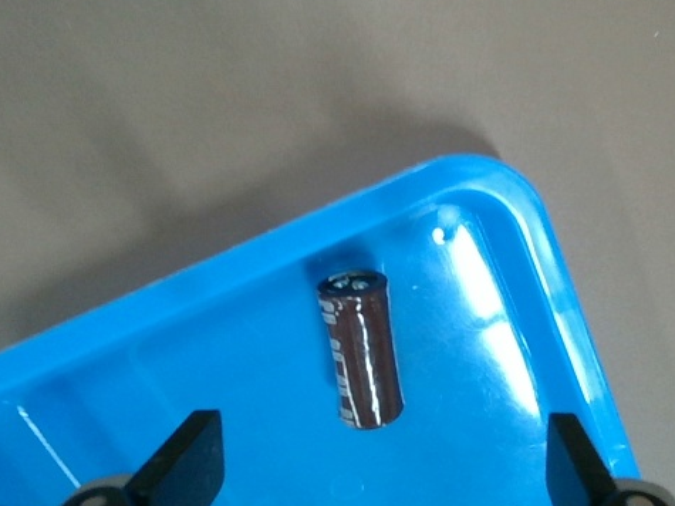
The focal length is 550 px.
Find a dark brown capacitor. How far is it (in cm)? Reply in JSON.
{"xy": [358, 350], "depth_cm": 22.1}
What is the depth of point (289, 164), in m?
0.23
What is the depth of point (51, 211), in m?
0.22
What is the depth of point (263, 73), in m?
0.22
